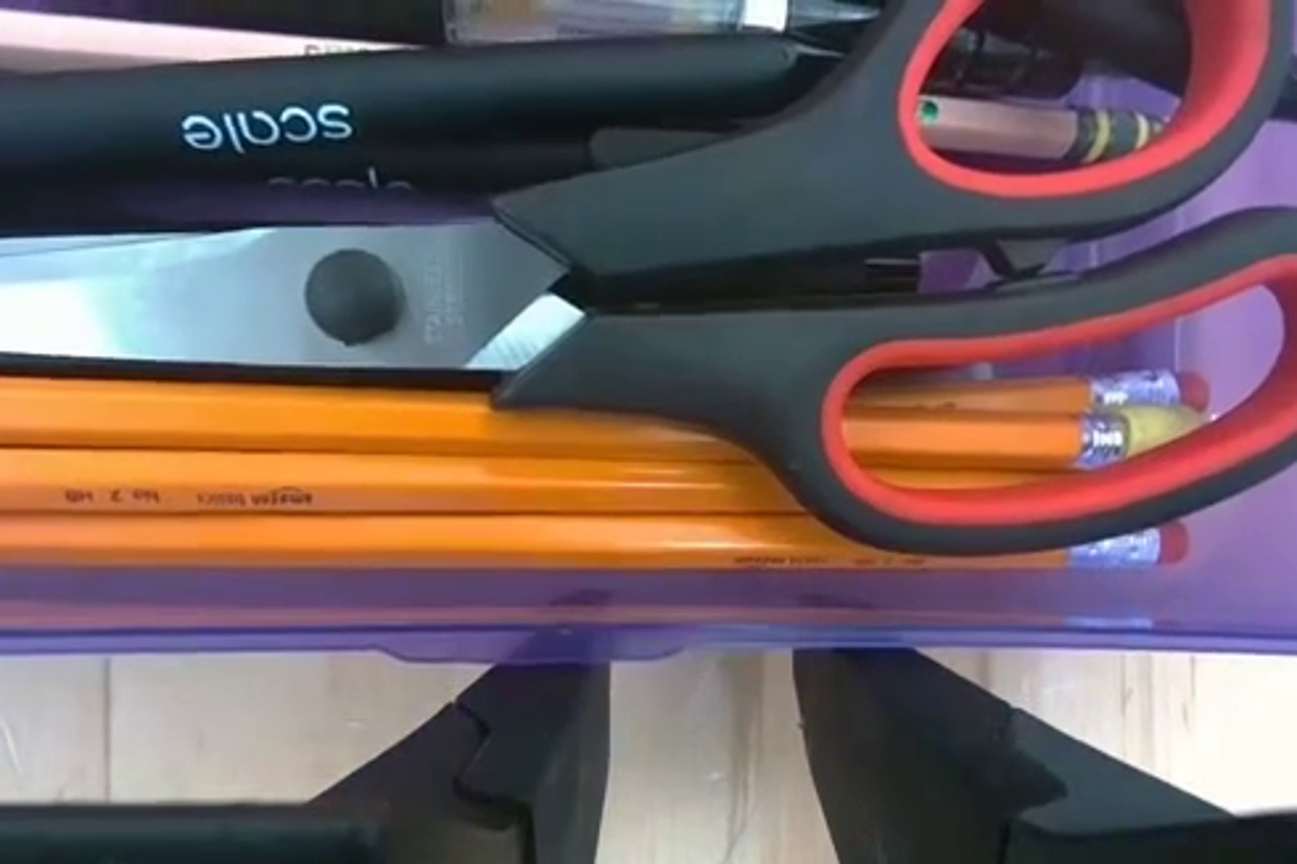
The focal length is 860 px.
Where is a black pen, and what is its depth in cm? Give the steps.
Position in the image: (270, 117)
Edges: (302, 58), (309, 174)
Size in the image = sqrt((309 - 302)^2 + (174 - 58)^2) = 116 px
Actual size ≈ 1.1 cm
Distance from the camera = focal length * actual size / size in the image = 860 * 1.1 / 116 = 8.2 cm
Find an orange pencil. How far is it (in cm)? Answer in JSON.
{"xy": [630, 542], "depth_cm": 9.4}
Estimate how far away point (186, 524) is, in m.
0.083
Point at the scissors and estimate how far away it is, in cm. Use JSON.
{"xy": [453, 294], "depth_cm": 8.8}
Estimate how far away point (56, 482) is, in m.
0.086
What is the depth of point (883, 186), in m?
0.079
